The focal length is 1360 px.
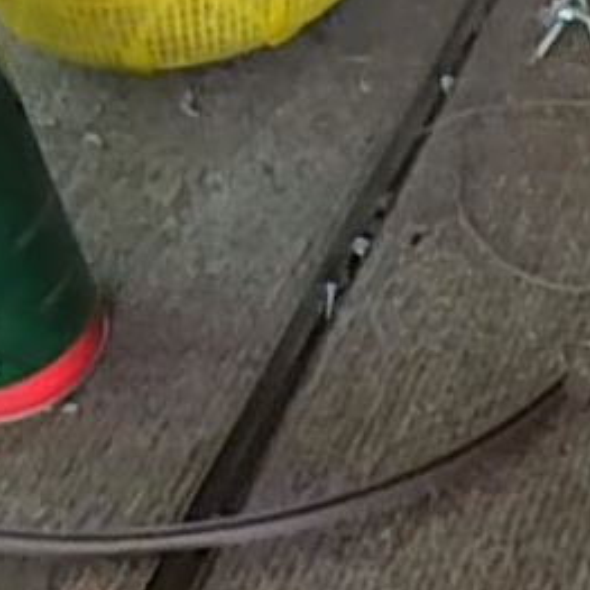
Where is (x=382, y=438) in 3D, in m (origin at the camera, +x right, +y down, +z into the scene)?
(0.026, 0.043, 0.406)

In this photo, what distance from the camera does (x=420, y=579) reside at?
1.218ft

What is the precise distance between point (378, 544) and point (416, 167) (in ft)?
0.521

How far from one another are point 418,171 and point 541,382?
0.108 metres

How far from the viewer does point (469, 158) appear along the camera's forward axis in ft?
1.588

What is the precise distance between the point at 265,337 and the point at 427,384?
0.180 ft

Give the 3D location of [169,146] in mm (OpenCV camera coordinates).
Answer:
(-47, -55, 514)

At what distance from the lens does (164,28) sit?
0.503m

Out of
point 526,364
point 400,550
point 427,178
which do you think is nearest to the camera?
point 400,550

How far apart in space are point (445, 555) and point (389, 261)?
0.116m

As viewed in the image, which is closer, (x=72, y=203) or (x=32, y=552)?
(x=32, y=552)

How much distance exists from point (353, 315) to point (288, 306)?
2.2cm

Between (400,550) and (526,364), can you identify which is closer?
(400,550)

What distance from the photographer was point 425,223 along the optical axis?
46.5 cm

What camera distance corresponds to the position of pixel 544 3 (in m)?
0.531

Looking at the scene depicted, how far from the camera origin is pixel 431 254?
17.92 inches

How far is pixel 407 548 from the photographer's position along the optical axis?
0.378 meters

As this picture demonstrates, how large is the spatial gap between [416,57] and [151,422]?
0.194 m

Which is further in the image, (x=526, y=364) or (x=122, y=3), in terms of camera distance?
(x=122, y=3)

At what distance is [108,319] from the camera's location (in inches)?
17.96

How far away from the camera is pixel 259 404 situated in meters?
0.420

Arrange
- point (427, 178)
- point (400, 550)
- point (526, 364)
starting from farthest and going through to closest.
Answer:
point (427, 178) → point (526, 364) → point (400, 550)

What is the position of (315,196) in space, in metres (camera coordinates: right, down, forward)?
(0.007, -0.035, 0.478)
